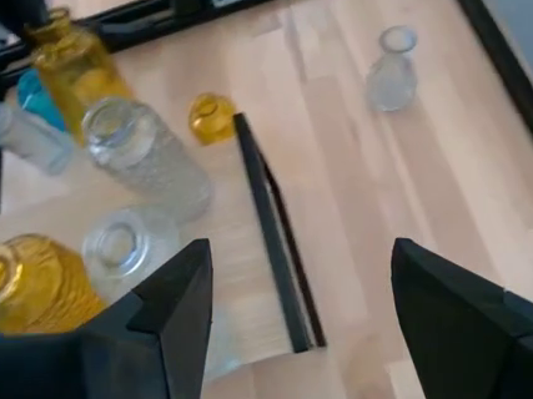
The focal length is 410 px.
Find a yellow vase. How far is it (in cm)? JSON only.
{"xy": [70, 59], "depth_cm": 30.8}
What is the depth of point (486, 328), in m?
0.065
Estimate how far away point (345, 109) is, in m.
0.539
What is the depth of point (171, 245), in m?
0.283
